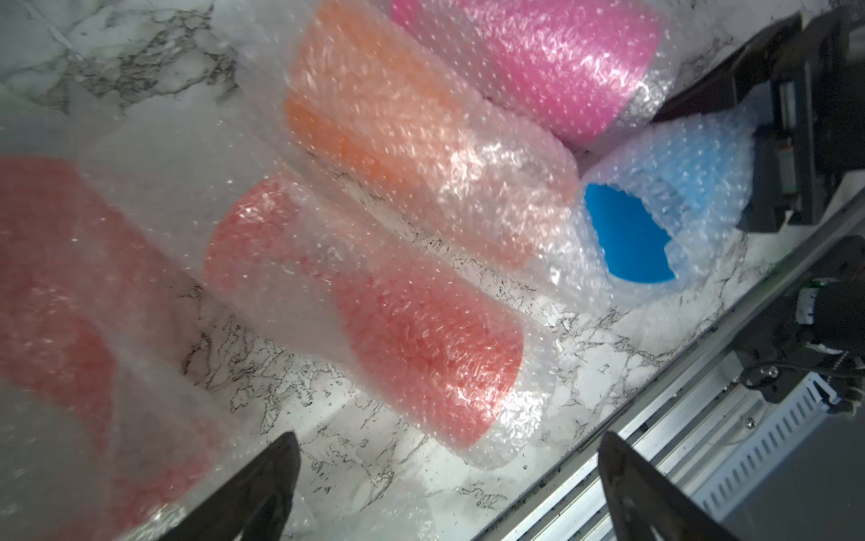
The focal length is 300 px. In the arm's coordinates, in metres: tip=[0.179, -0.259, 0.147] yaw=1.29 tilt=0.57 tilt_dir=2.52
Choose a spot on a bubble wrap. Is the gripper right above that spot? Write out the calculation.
Bubble wrap: pixel (578, 62)
Going straight down, the gripper lands at: (416, 388)
Error right in the image: about 0.103 m
Error up in the image: about 0.183 m
Image right, in the arm's axes = (cos(yaw), sin(yaw)) = (cos(1.29), sin(1.29)) = (0.277, 0.961)
Image up, in the arm's axes = (-sin(yaw), cos(yaw)) = (-0.961, 0.277)
Move = error right * image right + error up * image up = 0.103 * (0.277, 0.961) + 0.183 * (-0.961, 0.277) = (-0.147, 0.150) m
Target = tip + move = (0.179, -0.259) + (-0.147, 0.150) = (0.032, -0.109) m
Length of the move = sqrt((-0.147)^2 + 0.150^2) = 0.210 m
Lined up (within 0.02 m)? 0.210 >= 0.02, so no
